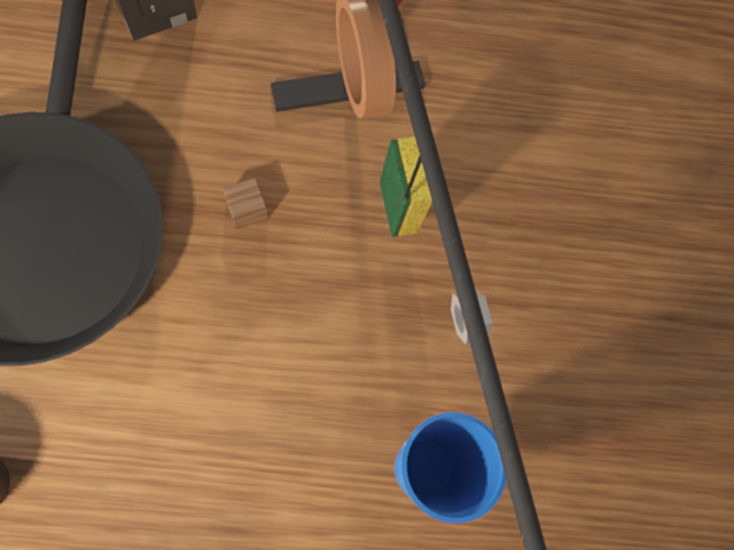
**Question:** does the sponge near (396, 188) sit further than 30 inches away from the lens
Write 1 for yes and 0 for no.
**Answer:** 0

**Question:** please estimate depth for the cup near (452, 468)
I need it in inches. No need to be exact.
**Answer:** 21

**Question:** Which is closer to the camera if you compare the spot at pixel (476, 343) and the spot at pixel (263, 535)?
**Answer:** spot at pixel (476, 343)

**Question:** Depth of the cube near (246, 203) from the viewer, in inches? No need to be exact.
**Answer:** 26

**Question:** how about the spot at pixel (72, 298), is it farther than 10 inches from the camera
Write 1 for yes and 0 for no.
**Answer:** 1

